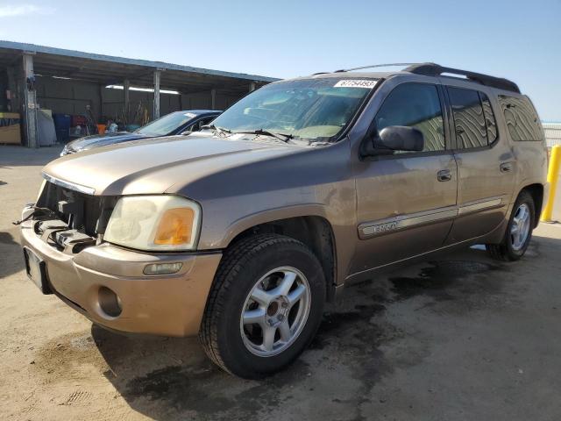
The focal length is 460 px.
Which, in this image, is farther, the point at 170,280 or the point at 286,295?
the point at 286,295

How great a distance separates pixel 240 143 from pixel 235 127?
0.55 metres

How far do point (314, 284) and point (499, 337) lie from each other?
1473 mm

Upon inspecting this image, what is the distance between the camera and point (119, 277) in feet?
6.93

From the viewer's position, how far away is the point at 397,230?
10.3 feet

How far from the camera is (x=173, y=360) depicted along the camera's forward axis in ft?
9.00

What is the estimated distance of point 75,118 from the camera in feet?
80.0

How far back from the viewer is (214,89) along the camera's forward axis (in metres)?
30.9

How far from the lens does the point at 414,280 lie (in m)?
4.29

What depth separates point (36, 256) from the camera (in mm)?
2600

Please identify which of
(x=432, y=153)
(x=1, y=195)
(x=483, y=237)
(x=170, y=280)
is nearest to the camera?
(x=170, y=280)

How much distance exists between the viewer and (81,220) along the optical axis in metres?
2.64

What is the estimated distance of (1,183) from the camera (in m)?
8.80

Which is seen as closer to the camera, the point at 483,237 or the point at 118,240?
the point at 118,240

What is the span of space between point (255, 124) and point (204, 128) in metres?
0.58

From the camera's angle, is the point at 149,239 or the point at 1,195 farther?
the point at 1,195

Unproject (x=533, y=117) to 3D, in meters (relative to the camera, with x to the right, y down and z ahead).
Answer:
(2.72, -1.00, 4.92)

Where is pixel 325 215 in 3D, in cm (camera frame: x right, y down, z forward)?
(26, 3, 268)

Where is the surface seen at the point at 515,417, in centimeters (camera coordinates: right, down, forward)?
(118, 104, 230)

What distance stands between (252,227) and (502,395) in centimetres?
163

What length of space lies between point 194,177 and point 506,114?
11.2 ft

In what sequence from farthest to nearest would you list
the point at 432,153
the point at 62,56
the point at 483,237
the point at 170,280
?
1. the point at 62,56
2. the point at 483,237
3. the point at 432,153
4. the point at 170,280

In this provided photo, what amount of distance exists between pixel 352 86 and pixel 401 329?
176cm
